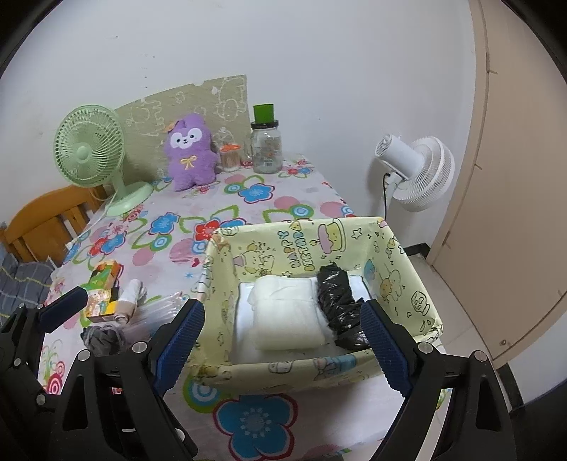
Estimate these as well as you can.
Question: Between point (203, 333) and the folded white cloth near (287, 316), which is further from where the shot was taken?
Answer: The folded white cloth near (287, 316).

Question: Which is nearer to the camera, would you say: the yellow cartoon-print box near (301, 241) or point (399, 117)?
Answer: The yellow cartoon-print box near (301, 241).

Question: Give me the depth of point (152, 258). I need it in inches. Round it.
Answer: Around 13in.

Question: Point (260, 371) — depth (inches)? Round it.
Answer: Around 5in.

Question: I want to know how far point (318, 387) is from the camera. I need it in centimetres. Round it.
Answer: Around 17cm.

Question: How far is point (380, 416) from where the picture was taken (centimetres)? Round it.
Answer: Around 15cm.

